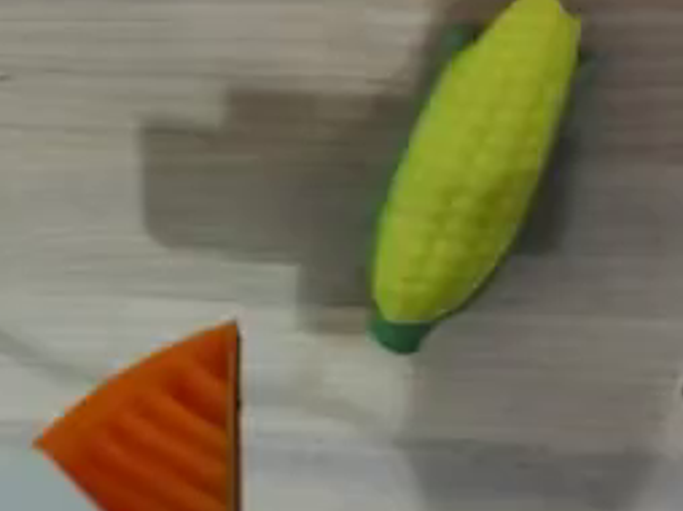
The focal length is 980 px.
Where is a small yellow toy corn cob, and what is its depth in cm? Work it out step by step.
Position in the image: (471, 157)
Edge pixels: (408, 142), (534, 197)
Size in pixels = sqrt((534 - 408)**2 + (197 - 142)**2) = 137 px
Actual size ~ 3.0 cm
Depth = focal length * actual size / size in pixels = 980 * 3.0 / 137 = 21.5 cm
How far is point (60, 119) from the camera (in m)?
0.28
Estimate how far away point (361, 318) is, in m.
0.29
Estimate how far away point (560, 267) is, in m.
0.28
